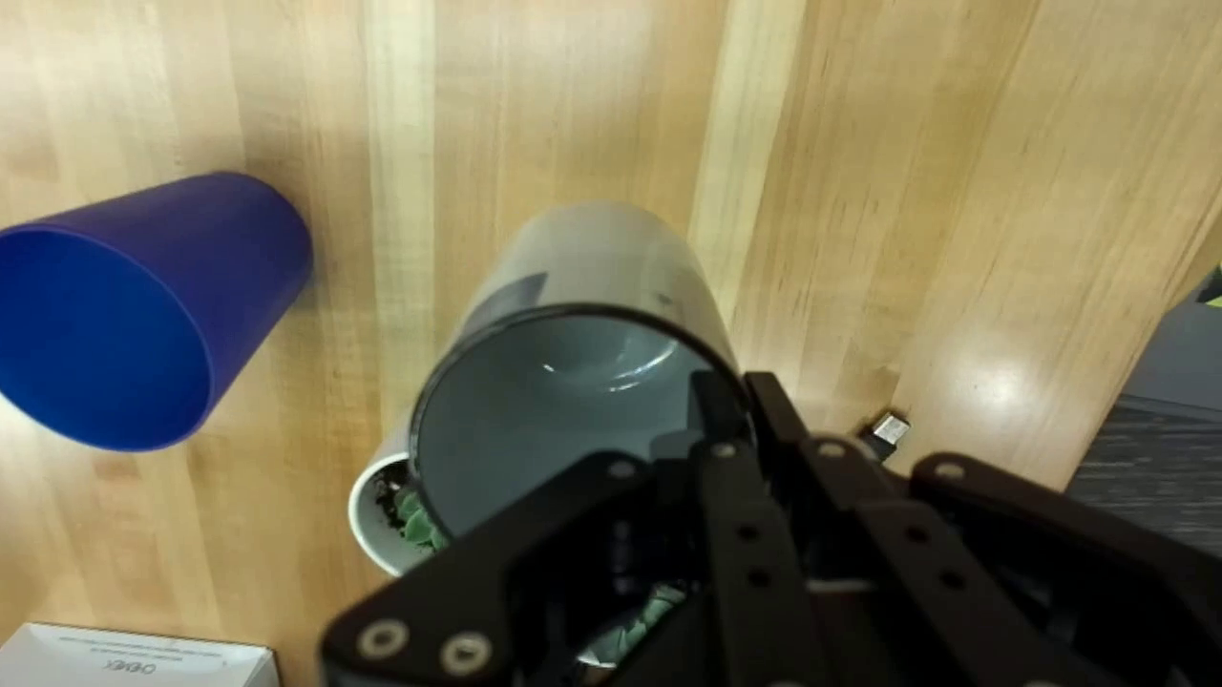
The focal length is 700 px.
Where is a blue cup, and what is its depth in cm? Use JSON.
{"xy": [238, 253], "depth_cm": 25.8}
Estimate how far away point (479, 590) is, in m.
0.091
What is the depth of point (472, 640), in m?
0.084
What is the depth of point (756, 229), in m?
0.290
